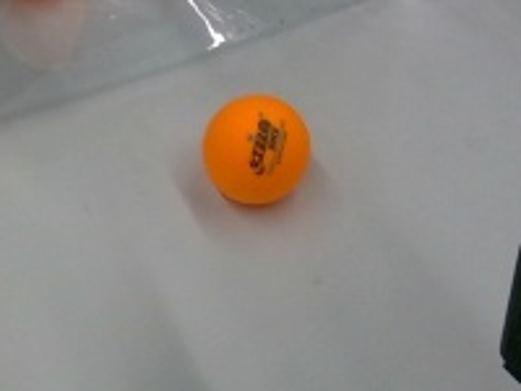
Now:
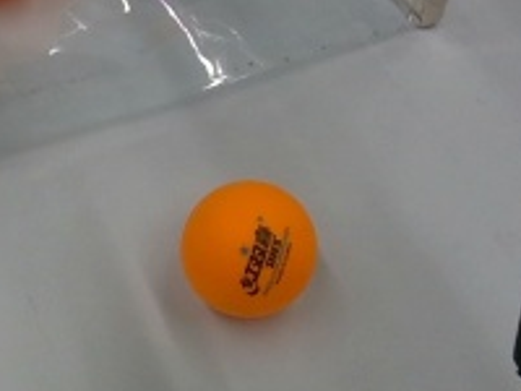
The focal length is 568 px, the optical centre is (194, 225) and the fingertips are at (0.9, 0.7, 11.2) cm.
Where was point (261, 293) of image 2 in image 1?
[266, 173]
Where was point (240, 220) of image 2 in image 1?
[245, 118]
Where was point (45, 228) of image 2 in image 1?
[94, 155]
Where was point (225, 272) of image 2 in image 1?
[236, 159]
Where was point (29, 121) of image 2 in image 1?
[74, 79]
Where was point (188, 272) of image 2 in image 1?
[208, 167]
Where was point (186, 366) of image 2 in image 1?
[211, 246]
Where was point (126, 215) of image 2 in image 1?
[156, 142]
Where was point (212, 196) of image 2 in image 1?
[223, 108]
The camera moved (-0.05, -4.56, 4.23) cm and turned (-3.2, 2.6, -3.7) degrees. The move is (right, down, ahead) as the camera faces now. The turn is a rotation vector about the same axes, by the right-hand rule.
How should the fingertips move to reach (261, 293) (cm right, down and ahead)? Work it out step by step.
Same point in image 1: (266, 173)
Lens distortion: small
Without the rotation = (266, 173) rotated by (3.2, -2.6, 3.7) degrees = (245, 145)
Parallax in y = 145 - 293 = -148 px
Pixels from centre = 145 - 225 = -80 px
Depth = (focal length * move down - pixels from centre * move ahead) / parallax = (568 * (-4.56) - (-80) * 4.23) / (-148) = (-2590.08 - (-338.4)) / (-148) = -2251.68 / (-148) = 15.2 cm
Right of the camera = (x - centre x) * depth / focal length = (261 - 194) * 15.2 / 568 = 1.8 cm
Down from the camera = (y - centre y) * depth / focal length = (293 - 225) * 15.2 / 568 = 1.8 cm
From the fingertips = (right, down, depth) - fingertips = (1.8, 1.8, 15.2) - (0.9, 0.7, 11.2) = (0.9, 1.1, 4.0) cm
Between the fingers? no
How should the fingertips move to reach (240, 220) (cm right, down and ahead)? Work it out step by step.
Same point in image 1: (245, 118)
Lens distortion: small
Without the rotation = (245, 118) rotated by (3.2, -2.6, 3.7) degrees = (227, 88)
Parallax in y = 88 - 220 = -132 px
Pixels from centre = 88 - 225 = -137 px
Depth = (focal length * move down - pixels from centre * move ahead) / parallax = (568 * (-4.56) - (-137) * 4.23) / (-132) = (-2590.08 - (-579.51)) / (-132) = -2010.57 / (-132) = 15.2 cm
Right of the camera = (x - centre x) * depth / focal length = (240 - 194) * 15.2 / 568 = 1.2 cm
Down from the camera = (y - centre y) * depth / focal length = (220 - 225) * 15.2 / 568 = -0.1 cm
From the fingertips = (right, down, depth) - fingertips = (1.2, -0.1, 15.2) - (0.9, 0.7, 11.2) = (0.3, -0.8, 4.0) cm
Between the fingers? no
